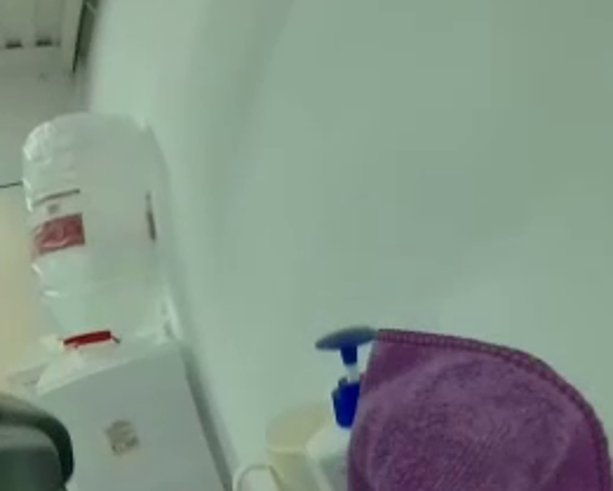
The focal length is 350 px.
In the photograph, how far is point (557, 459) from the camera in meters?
0.067

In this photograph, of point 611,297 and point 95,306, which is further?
point 95,306

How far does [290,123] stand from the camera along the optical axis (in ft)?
1.041

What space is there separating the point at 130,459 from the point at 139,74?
82.3 centimetres

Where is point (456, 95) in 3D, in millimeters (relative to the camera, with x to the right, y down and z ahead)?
(75, -84, 179)

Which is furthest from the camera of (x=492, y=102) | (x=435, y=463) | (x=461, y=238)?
(x=461, y=238)

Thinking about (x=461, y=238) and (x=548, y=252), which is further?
(x=461, y=238)

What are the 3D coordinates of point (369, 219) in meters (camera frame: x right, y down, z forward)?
(0.042, -0.018, 0.244)

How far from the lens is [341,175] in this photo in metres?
0.265

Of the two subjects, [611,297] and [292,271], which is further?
[292,271]

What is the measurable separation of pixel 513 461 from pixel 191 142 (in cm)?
55.9

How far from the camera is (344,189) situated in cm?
26.5

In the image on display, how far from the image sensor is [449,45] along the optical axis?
18.0 centimetres

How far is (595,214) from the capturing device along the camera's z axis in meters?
0.121

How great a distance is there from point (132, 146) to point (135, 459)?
625 mm

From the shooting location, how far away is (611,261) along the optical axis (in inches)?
4.54

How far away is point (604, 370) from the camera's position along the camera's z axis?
116 millimetres

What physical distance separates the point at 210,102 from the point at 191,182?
0.427 ft

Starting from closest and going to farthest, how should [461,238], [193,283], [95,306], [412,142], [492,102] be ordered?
1. [492,102]
2. [461,238]
3. [412,142]
4. [193,283]
5. [95,306]

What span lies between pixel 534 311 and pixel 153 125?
2.498 feet

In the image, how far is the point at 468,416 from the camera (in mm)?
81

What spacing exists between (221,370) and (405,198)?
1.531 feet

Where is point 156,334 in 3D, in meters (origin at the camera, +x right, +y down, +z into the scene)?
(-0.332, 0.179, 0.770)
